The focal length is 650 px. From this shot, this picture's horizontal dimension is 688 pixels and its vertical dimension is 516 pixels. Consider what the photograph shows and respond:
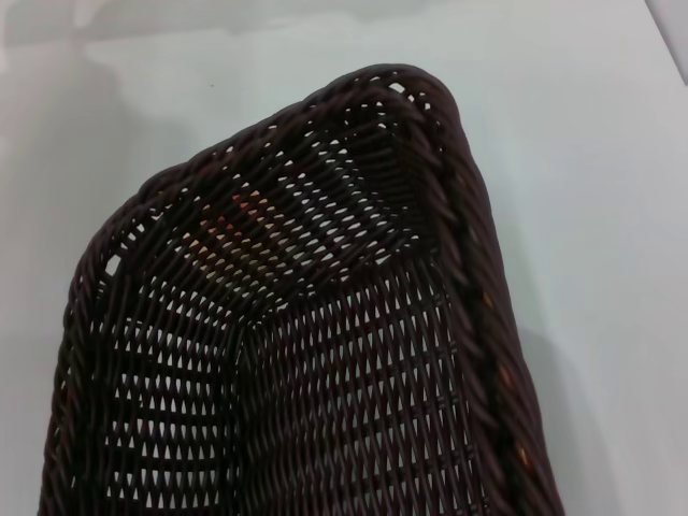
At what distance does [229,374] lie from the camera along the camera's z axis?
33.0 cm

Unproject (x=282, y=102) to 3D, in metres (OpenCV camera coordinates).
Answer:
(-0.046, -0.104, 0.432)

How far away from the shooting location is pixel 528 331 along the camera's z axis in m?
0.345

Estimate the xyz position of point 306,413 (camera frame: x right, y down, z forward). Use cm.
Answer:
(-2.1, 7.3, 30.8)

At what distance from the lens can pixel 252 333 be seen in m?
0.341

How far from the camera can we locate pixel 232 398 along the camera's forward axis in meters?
0.326

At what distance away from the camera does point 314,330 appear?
1.077 ft

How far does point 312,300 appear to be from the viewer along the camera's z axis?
1.102 ft

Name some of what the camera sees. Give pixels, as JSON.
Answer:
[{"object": "woven walls", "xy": [452, 278]}]

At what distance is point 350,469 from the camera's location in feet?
0.942

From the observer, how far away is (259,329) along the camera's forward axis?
340 millimetres
